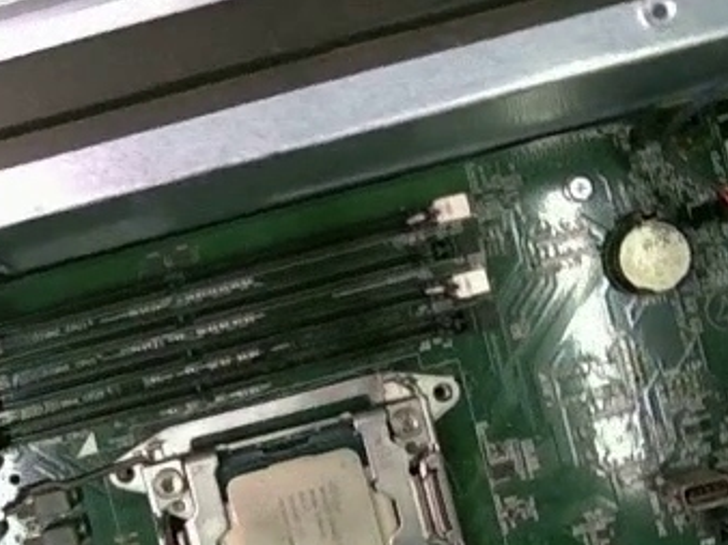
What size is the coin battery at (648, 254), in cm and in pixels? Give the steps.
Real size ≈ 2.4 cm
Edges: (602, 254), (692, 254)
Size in the image = 692 − 602 = 90 px
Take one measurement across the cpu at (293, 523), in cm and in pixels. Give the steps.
Real size ≈ 4.6 cm
Edges: (228, 520), (393, 530)
Size in the image = √((393 − 228)² + (530 − 520)²) = 165 px
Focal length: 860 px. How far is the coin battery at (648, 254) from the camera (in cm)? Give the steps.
Distance from the camera = focal length × real size / size in the image = 860 × 2.4 / 90 = 22.9 cm
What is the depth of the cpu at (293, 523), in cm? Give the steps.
Distance from the camera = focal length × real size / size in the image = 860 × 4.6 / 165 = 24.0 cm
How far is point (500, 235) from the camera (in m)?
0.244
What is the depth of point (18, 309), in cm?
24.8
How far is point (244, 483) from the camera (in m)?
0.239
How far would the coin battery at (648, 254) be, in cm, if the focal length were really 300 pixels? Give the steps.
Distance from the camera = focal length × real size / size in the image = 300 × 2.4 / 90 = 8.0 cm
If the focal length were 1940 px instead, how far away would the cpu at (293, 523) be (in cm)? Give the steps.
Distance from the camera = focal length × real size / size in the image = 1940 × 4.6 / 165 = 54.1 cm
